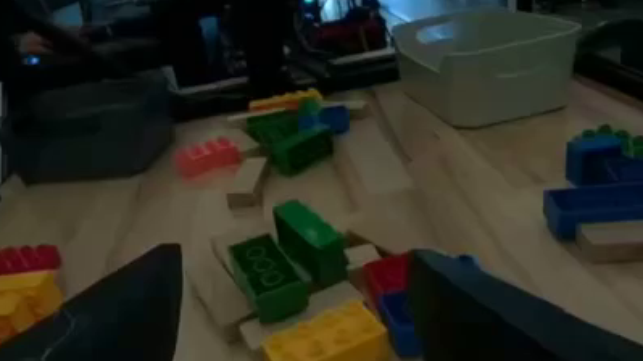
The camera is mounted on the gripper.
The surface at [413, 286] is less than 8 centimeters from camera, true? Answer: no
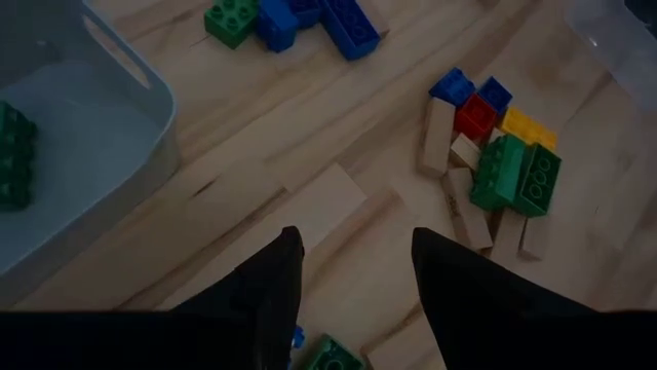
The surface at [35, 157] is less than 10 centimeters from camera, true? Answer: no
